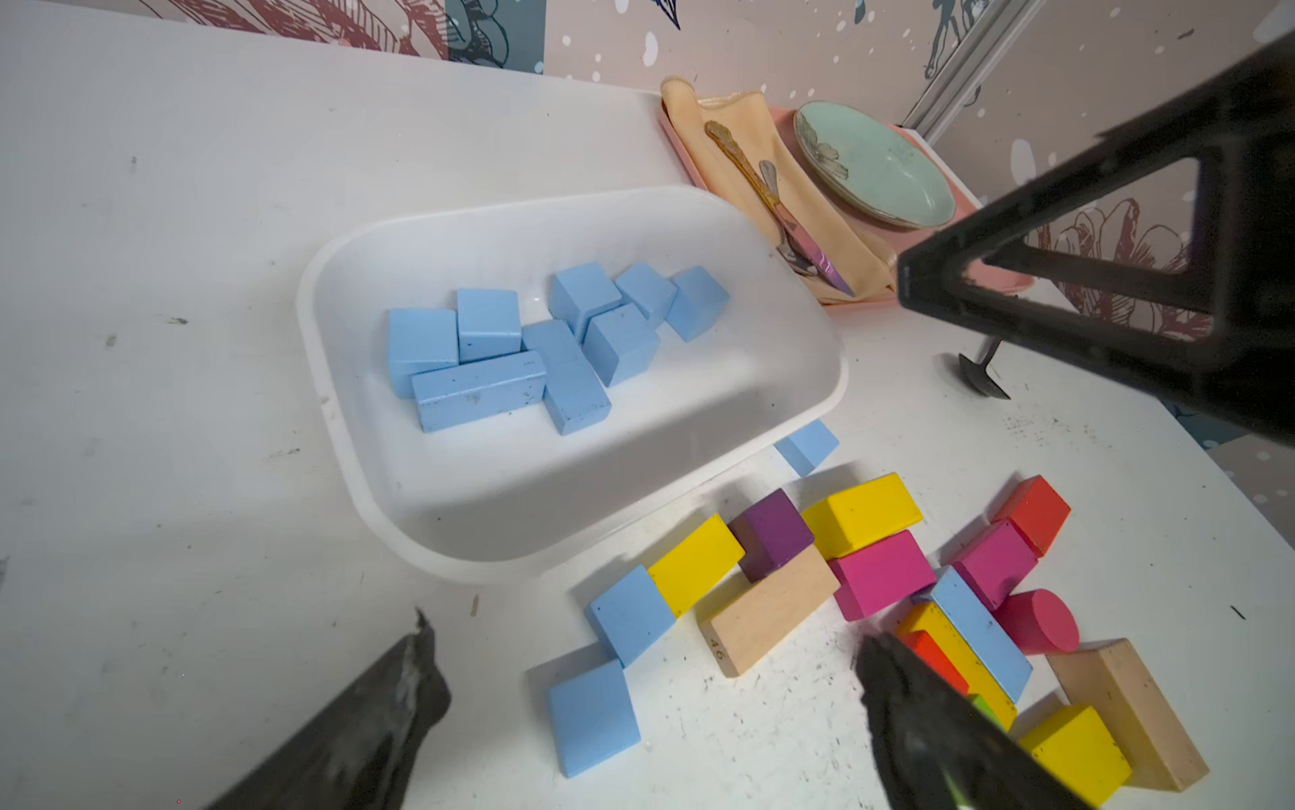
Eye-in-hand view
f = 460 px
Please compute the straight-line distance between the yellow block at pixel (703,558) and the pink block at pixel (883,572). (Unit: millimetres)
Best guess: 106 mm.
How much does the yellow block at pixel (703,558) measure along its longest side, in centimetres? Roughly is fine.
5 cm, roughly.
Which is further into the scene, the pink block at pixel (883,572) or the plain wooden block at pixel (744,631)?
The pink block sits farther back.
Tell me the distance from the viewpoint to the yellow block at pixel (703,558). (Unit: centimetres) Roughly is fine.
Roughly 22 cm from the viewpoint.
